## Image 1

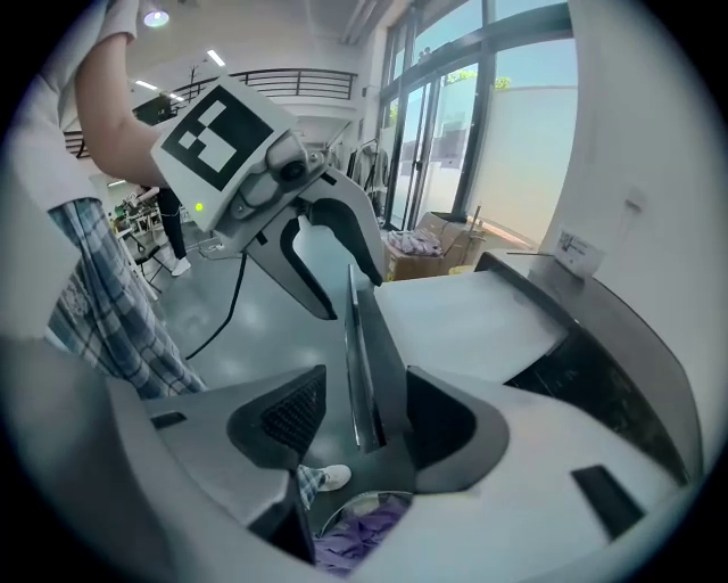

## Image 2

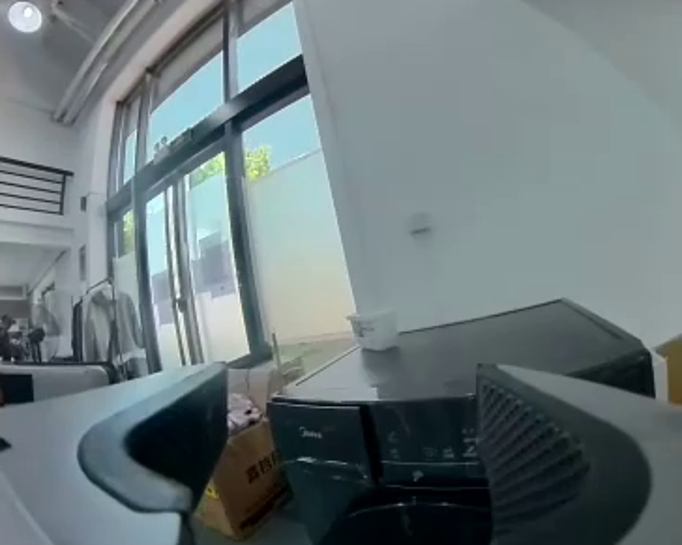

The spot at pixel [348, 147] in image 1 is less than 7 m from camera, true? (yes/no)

Yes

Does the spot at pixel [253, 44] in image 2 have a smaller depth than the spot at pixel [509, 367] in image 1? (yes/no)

No

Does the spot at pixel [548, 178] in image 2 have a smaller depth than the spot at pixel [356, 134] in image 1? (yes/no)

Yes

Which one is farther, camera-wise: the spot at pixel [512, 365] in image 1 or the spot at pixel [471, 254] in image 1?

spot at pixel [471, 254] in image 1

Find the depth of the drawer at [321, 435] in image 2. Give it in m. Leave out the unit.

0.44

